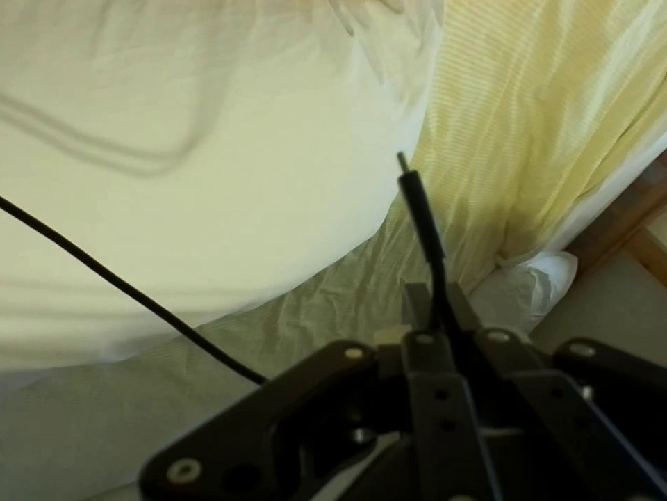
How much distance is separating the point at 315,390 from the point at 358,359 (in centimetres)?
1.5

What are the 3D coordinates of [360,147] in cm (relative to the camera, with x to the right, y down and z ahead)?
(2.4, -9.2, 45.7)

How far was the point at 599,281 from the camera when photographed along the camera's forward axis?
1.802 meters

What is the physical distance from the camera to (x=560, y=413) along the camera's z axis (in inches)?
3.56

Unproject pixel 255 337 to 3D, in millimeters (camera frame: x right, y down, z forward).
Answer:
(-160, 177, 1045)

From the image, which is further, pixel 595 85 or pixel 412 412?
pixel 595 85

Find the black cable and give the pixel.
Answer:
(421, 208)

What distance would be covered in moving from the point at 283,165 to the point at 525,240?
3.474 feet

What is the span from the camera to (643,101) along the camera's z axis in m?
1.063

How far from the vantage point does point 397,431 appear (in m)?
0.126

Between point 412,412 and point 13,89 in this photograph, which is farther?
point 13,89

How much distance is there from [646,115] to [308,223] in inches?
38.82

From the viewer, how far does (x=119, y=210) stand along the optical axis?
15.96 inches

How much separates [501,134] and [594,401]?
2.899 feet

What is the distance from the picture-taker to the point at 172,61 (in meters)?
0.346

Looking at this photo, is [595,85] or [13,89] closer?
[13,89]

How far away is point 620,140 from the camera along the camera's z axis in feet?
3.836

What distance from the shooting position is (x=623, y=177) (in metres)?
1.338
